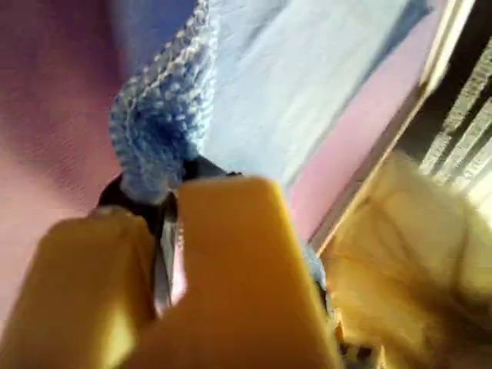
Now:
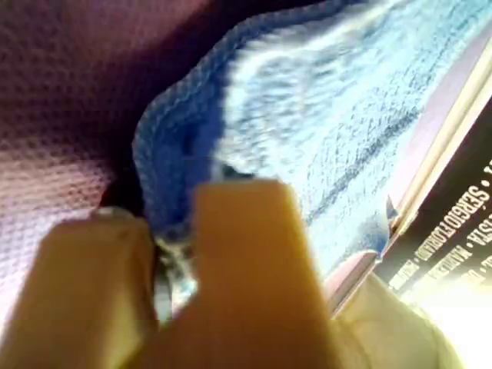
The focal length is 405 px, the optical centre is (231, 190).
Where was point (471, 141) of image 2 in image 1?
out of view
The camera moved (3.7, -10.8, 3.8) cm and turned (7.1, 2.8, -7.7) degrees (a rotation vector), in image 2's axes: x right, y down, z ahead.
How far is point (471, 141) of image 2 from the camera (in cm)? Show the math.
Same point in image 1: out of view, so can't triangulate
Depth by eye ≈ 48.6 cm
